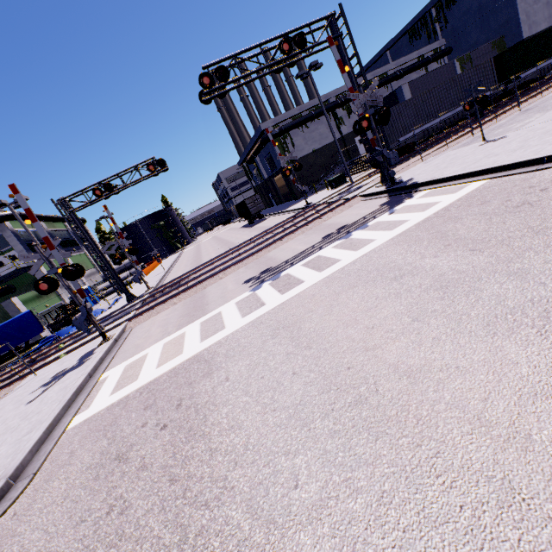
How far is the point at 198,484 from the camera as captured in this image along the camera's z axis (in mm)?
3627

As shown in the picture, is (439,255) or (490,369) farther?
(439,255)

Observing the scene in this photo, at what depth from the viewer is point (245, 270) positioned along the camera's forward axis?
46.5 feet

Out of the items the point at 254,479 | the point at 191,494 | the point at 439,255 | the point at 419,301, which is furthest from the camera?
the point at 439,255

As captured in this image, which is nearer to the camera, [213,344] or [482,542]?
[482,542]

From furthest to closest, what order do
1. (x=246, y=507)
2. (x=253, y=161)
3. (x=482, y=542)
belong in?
(x=253, y=161) > (x=246, y=507) > (x=482, y=542)

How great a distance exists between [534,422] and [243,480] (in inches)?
122

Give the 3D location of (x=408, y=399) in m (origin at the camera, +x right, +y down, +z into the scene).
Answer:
(1.59, 1.49, 3.32)

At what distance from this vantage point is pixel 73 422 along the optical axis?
7.20 metres

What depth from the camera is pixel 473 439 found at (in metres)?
2.63

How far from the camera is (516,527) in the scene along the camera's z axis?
2.00 m

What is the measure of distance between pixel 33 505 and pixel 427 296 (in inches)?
311

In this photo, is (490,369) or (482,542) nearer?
(482,542)

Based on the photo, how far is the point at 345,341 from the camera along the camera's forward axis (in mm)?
4914

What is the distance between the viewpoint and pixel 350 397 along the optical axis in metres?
3.76

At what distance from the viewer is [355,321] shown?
17.5 ft

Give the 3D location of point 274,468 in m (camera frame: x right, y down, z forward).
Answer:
(-0.02, 2.32, 3.32)

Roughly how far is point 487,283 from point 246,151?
47689mm

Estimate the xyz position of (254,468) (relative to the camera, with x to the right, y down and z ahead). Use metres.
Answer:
(-0.28, 2.41, 3.45)

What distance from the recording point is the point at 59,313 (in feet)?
104

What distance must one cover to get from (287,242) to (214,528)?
13.5 metres

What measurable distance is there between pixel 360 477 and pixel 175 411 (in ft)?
12.9

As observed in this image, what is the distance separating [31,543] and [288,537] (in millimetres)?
4237
